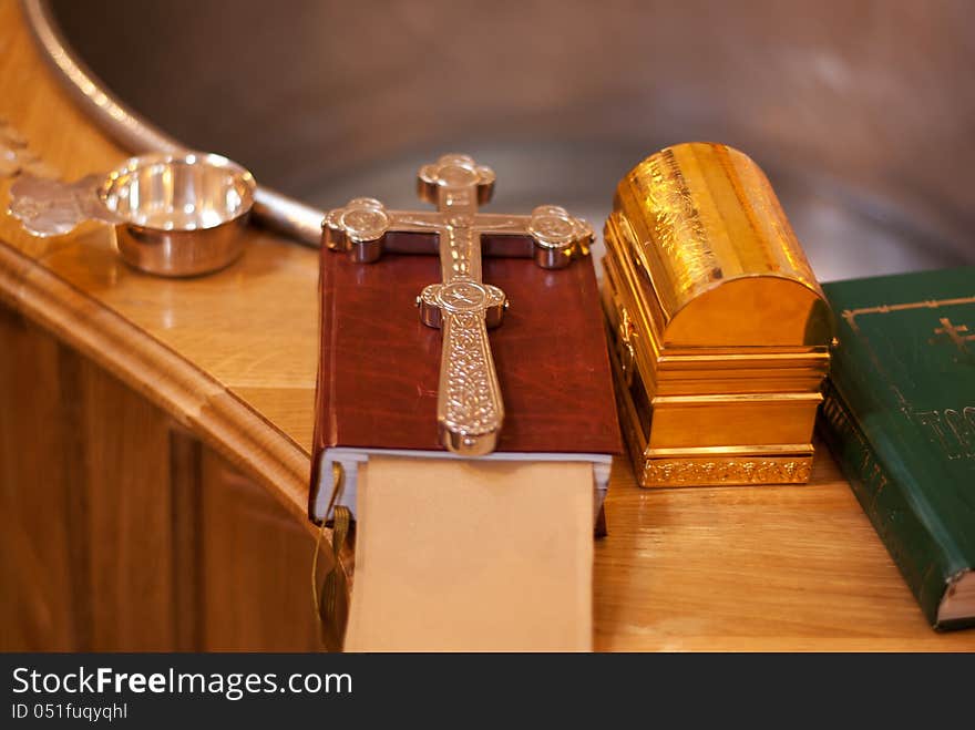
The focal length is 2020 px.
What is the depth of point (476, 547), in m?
0.831
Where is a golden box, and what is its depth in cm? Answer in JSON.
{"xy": [712, 322], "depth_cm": 85.7}
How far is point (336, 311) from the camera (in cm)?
89.2
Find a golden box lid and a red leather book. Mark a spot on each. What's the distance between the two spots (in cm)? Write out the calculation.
Golden box lid: at (714, 254), depth ≈ 85.4 cm
Red leather book: at (409, 365), depth ≈ 86.8 cm
Offset in the image plane ≈ 13.8 cm
Depth offset = 86.8 - 85.4 = 1.4 cm
Distance = √(offset in the image plane² + depth offset²) = √(13.8² + 1.4²) = 13.9 cm
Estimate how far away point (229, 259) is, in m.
1.059
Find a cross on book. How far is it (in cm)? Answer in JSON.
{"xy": [460, 281], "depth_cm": 89.4}
